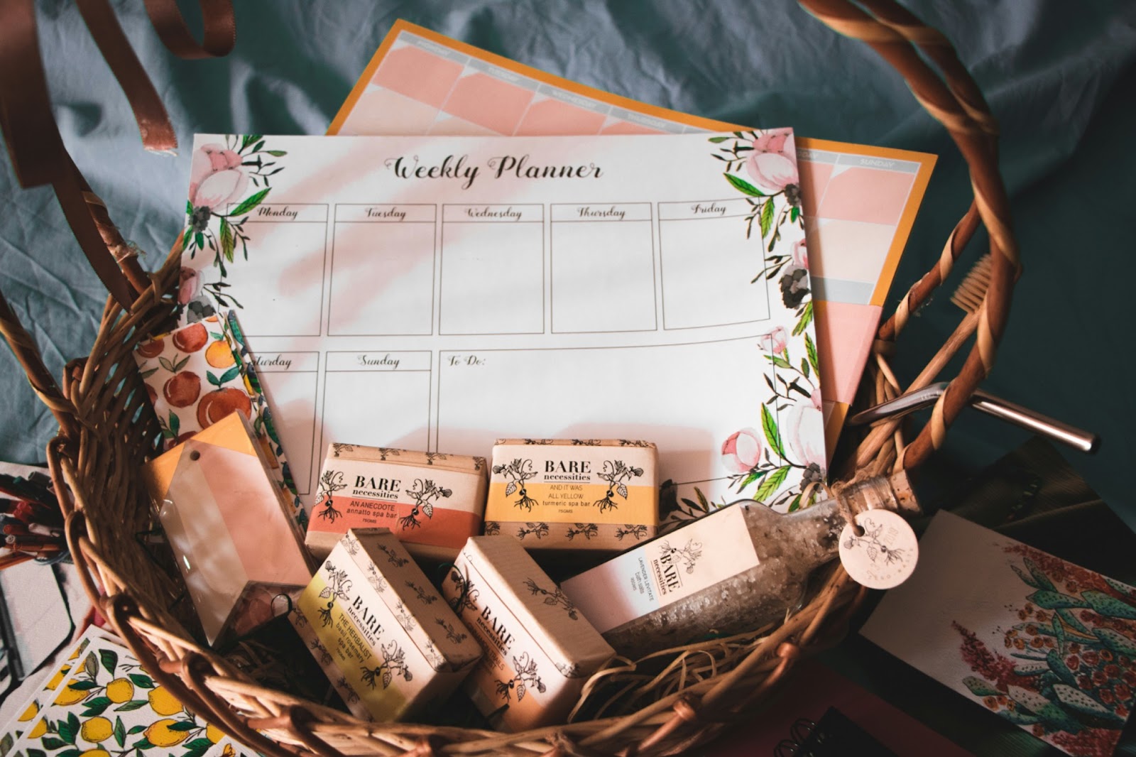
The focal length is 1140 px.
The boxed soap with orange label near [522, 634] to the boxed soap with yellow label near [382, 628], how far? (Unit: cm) I get 5.6cm.
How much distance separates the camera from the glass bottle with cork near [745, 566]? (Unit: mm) The glass bottle with cork near [745, 566] sits about 463mm away.
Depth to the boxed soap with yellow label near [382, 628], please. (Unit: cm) Maybe 45.3cm.
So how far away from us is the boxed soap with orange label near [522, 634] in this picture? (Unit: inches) Close to 17.7in.
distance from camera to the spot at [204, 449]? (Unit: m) The depth is 0.538m.
